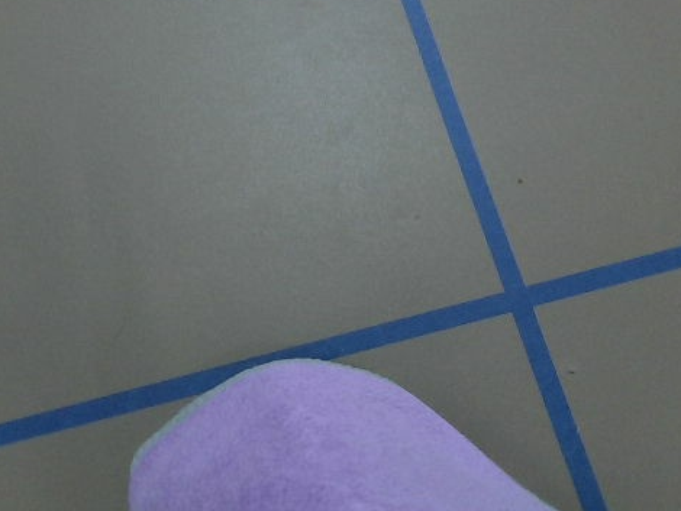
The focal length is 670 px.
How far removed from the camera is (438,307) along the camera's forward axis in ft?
1.042

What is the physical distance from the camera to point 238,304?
315 millimetres

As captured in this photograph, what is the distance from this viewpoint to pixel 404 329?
0.314 m

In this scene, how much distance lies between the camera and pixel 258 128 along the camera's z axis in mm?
344

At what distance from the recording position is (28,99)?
1.134ft

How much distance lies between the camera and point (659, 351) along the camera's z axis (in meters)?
0.315

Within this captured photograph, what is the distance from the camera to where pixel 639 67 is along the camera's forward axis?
36.3 centimetres

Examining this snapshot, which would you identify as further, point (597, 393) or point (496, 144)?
point (496, 144)

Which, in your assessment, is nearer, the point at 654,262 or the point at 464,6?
the point at 654,262

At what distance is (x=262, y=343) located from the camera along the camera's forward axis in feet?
1.014

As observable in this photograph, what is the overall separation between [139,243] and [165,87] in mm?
87

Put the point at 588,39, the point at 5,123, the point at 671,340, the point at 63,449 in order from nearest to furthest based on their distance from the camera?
the point at 63,449 < the point at 671,340 < the point at 5,123 < the point at 588,39

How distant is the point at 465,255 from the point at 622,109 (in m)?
0.116

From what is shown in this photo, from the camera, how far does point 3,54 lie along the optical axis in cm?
35.4

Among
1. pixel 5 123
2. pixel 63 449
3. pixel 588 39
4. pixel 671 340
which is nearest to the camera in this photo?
pixel 63 449

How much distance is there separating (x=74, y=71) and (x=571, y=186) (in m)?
0.263

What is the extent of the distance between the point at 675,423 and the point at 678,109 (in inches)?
6.29

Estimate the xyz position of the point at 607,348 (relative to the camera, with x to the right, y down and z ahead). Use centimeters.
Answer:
(12.2, 4.3, 31.5)

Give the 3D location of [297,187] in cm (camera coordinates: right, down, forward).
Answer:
(-2.1, -3.4, 33.5)

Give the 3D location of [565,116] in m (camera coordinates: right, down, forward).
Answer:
(0.115, -0.071, 0.353)

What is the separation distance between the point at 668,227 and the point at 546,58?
0.107 metres

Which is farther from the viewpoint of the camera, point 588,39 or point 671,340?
point 588,39

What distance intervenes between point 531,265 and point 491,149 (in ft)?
0.206
